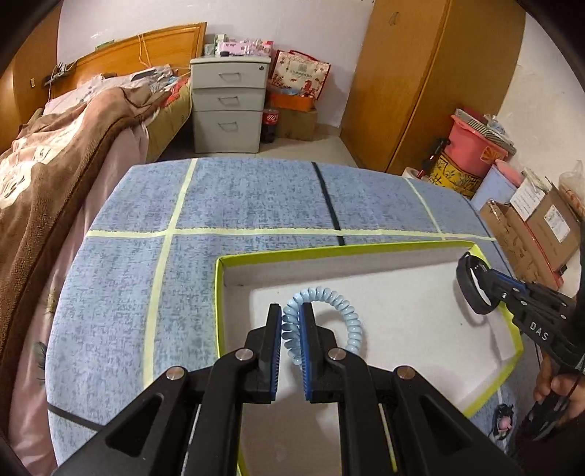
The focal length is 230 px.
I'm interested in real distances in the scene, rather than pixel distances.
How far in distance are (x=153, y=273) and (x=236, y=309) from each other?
0.239 ft

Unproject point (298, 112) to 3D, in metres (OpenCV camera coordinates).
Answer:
(0.060, -0.894, 1.238)

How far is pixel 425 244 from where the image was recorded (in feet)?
0.60

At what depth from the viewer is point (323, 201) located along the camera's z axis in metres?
0.24

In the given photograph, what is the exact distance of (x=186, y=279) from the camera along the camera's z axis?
156 mm

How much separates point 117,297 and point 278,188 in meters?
0.19

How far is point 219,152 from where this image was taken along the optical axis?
1177mm

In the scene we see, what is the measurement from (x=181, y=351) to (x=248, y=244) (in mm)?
101

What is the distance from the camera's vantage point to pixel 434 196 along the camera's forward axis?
29.9 cm

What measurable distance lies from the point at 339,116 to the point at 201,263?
1.73 meters

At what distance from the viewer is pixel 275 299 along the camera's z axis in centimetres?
15.9

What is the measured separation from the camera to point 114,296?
133 millimetres

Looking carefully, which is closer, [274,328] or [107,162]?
[274,328]

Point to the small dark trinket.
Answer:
(503, 421)

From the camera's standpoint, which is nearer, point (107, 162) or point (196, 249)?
point (196, 249)

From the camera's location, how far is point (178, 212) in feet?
0.64

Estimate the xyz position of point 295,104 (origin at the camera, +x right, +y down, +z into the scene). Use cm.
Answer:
(4.3, -92.7, 119.5)

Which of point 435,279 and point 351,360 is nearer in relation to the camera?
point 351,360
